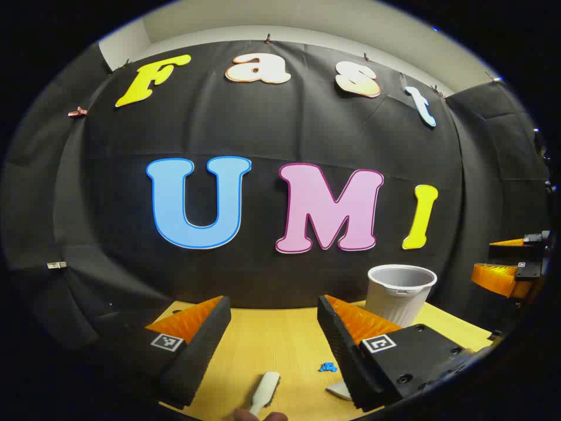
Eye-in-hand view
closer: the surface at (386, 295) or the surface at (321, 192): surface at (386, 295)
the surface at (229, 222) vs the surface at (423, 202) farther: surface at (423, 202)
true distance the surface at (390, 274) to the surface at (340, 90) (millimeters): 766
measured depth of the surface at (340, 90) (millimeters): 525
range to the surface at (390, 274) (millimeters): 538
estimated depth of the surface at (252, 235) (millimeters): 571
